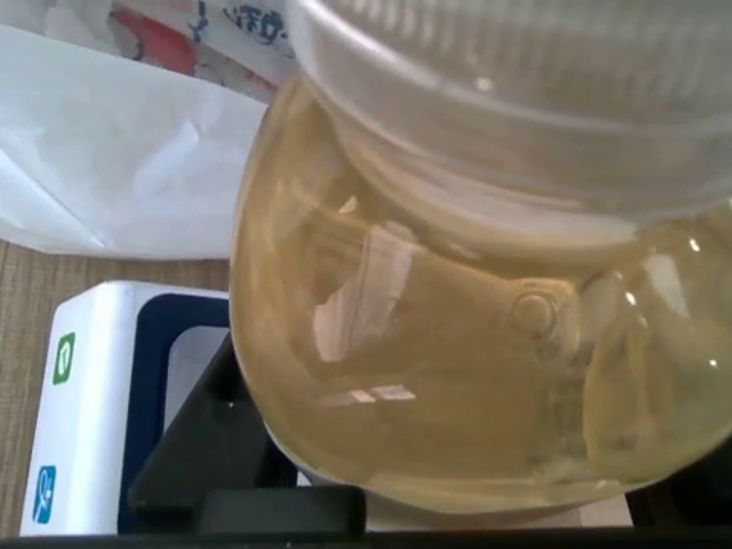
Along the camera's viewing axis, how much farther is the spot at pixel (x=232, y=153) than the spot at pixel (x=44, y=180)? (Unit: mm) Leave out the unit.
29

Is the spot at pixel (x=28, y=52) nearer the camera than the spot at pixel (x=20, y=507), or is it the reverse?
spot at pixel (x=28, y=52)

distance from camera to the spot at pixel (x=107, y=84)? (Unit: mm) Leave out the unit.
160

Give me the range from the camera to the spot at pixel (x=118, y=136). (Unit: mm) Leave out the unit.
164

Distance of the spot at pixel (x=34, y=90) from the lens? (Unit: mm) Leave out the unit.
149

